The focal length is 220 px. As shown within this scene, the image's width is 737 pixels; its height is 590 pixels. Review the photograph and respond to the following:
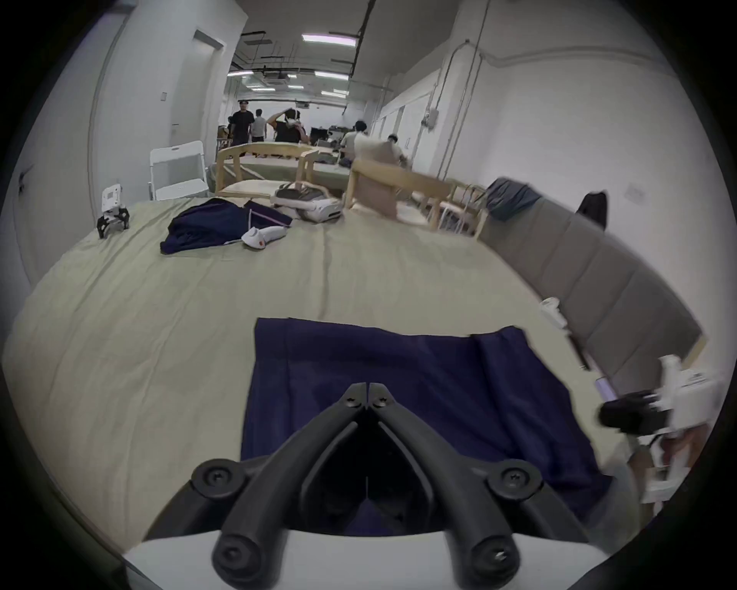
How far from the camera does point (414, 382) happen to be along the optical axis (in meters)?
0.291

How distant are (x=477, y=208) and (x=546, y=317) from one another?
2675mm

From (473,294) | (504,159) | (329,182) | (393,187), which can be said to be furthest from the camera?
(504,159)

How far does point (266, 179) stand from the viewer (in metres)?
1.628

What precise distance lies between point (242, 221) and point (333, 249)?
270mm

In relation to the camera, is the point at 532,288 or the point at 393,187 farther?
the point at 393,187

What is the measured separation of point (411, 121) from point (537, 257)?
5.091m

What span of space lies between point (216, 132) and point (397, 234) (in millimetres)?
3716

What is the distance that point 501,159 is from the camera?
2.351 m

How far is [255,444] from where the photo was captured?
0.184 m

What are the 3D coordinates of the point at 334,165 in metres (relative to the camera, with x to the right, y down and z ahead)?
(-0.419, -1.585, 2.330)

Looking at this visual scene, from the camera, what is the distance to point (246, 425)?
7.83 inches

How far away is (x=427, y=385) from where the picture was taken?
29.0cm

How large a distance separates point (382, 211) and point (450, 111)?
10.572 feet

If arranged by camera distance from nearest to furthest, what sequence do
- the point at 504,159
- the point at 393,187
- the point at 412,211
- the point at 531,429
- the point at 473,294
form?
1. the point at 531,429
2. the point at 473,294
3. the point at 393,187
4. the point at 412,211
5. the point at 504,159

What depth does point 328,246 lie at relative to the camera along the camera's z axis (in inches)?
23.08

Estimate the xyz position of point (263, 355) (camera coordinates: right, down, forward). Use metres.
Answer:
(-0.145, 0.081, 0.271)

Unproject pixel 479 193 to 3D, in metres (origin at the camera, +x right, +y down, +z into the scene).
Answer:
(1.387, -1.283, 2.316)

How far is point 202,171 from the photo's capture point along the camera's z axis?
1157 mm

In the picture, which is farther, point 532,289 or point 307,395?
point 532,289

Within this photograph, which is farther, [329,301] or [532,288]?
[532,288]

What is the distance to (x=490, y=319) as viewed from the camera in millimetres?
493

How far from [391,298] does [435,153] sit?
12.011ft
